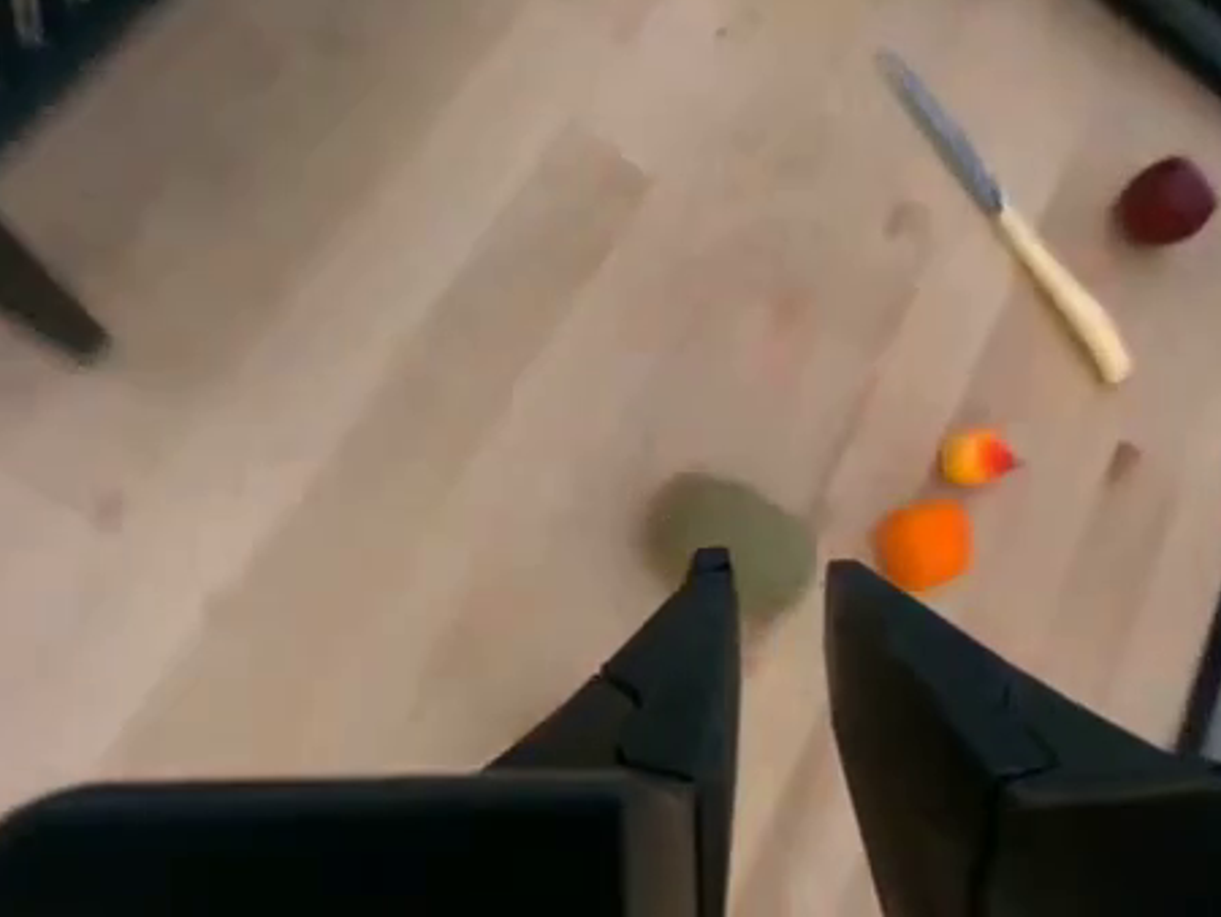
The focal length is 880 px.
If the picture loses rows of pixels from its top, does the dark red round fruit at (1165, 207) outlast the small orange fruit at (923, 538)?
No.
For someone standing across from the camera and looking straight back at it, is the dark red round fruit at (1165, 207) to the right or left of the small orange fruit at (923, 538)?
Left.
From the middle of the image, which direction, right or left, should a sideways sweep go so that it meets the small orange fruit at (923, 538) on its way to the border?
Right.
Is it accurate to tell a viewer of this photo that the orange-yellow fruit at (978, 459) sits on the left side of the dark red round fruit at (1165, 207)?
Yes.
